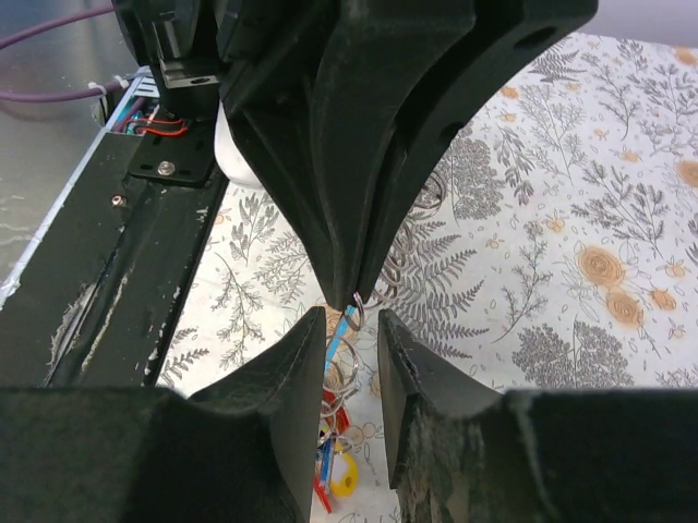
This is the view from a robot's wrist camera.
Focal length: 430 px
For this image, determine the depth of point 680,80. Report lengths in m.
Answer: approx. 0.520 metres
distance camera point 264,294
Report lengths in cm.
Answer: approx. 32.9 centimetres
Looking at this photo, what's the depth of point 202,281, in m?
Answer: approx. 0.331 metres
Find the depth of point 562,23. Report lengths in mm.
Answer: approx. 77 millimetres
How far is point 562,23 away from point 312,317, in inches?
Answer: approx. 3.8 inches
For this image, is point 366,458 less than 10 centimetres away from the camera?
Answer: no
